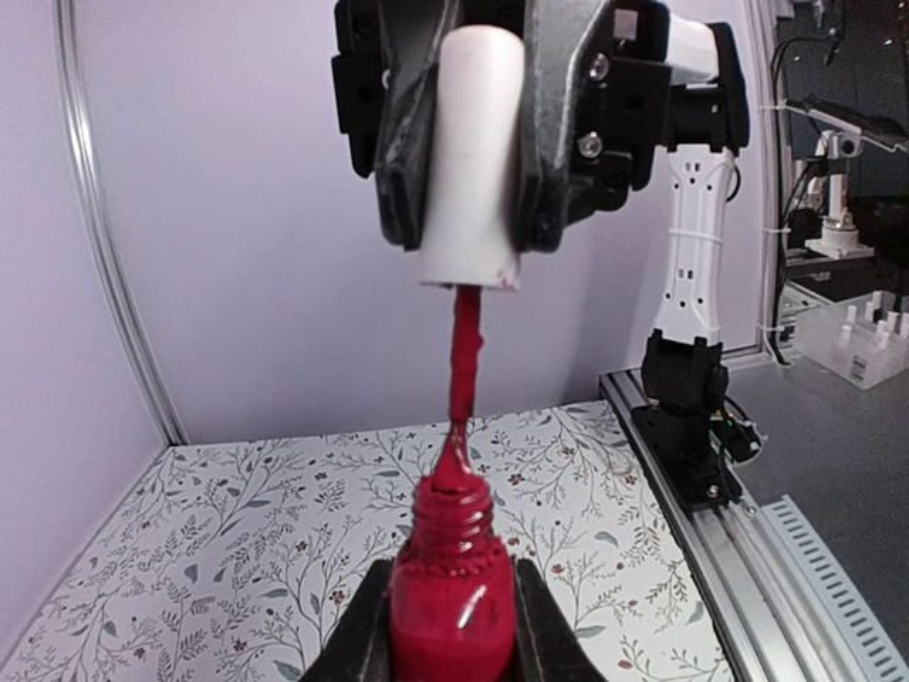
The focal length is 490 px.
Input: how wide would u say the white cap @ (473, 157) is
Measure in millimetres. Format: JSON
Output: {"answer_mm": 12}
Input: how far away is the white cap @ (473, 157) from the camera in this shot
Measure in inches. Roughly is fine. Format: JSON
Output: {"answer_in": 3}
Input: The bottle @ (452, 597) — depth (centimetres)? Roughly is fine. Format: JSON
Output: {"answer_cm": 6}
